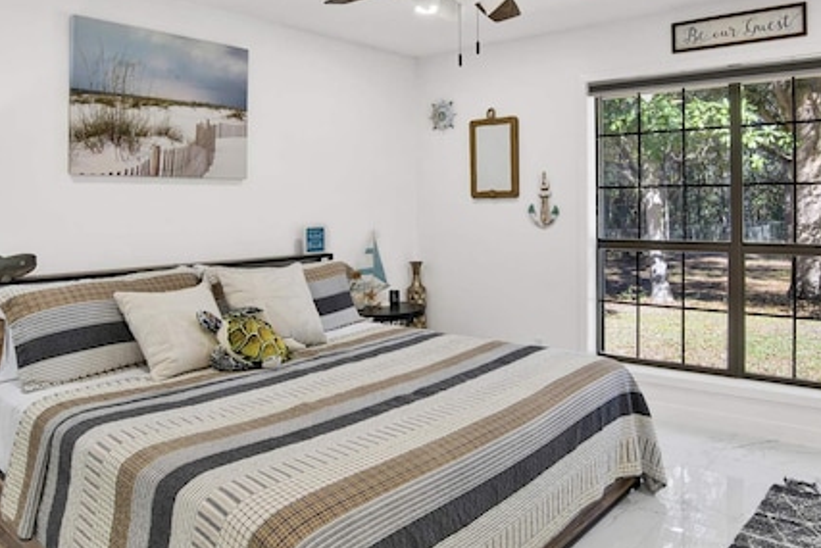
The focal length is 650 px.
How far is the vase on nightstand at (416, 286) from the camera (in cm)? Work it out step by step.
Edges: (416, 260), (416, 305)
Actual size ≈ 34.5 cm
Size in the image = 305 - 260 = 45 px
Depth = focal length × actual size / size in the image = 650 × 34.5 / 45 = 498.3 cm
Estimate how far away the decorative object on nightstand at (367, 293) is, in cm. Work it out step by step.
Edges: (350, 288), (388, 288)
Actual size ≈ 26.2 cm
Size in the image = 388 - 350 = 38 px
Depth = focal length × actual size / size in the image = 650 × 26.2 / 38 = 448.2 cm
